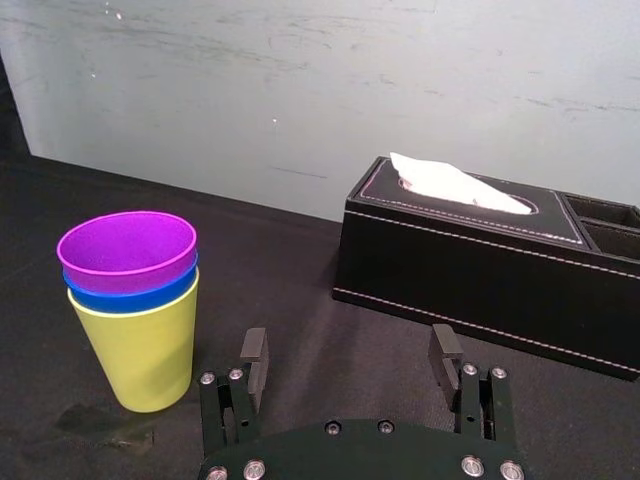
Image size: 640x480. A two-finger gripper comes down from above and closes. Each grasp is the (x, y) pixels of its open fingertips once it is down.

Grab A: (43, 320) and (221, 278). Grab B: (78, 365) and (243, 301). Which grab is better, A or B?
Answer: A

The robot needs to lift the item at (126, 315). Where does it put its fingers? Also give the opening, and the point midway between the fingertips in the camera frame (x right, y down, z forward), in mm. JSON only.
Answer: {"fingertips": [[45, 304], [217, 273]], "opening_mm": 85, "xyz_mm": [-99, 22, 210]}

